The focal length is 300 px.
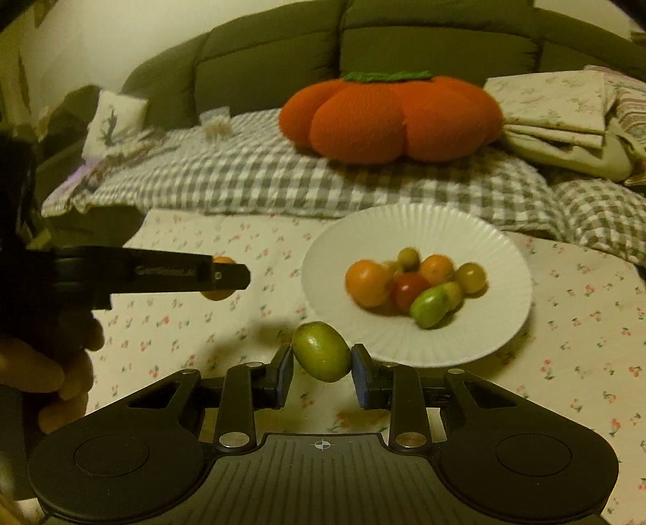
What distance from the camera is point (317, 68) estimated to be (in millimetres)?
754

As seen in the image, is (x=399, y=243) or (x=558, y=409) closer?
(x=558, y=409)

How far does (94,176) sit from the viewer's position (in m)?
0.709

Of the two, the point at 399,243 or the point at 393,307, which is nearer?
the point at 393,307

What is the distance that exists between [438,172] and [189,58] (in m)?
1.153

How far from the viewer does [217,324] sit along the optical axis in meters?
0.292

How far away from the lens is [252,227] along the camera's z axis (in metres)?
0.423

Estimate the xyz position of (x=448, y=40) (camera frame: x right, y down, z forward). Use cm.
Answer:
(33.7, -64.9, 57.1)

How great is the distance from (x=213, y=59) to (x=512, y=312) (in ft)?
3.994

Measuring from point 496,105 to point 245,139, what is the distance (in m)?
0.474

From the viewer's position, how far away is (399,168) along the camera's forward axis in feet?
1.277

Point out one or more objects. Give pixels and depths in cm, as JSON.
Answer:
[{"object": "green oval fruit", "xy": [321, 351], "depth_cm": 13.1}, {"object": "white fluted plate", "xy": [416, 225], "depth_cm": 32.7}]

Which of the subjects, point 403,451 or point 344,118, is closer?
point 403,451

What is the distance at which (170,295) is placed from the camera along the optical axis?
0.339 m

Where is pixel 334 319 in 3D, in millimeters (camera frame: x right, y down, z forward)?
(8, 31, 235)

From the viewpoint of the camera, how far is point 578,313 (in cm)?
22.5

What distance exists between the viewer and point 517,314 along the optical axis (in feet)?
0.666

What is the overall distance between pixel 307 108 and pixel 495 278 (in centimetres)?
33.0
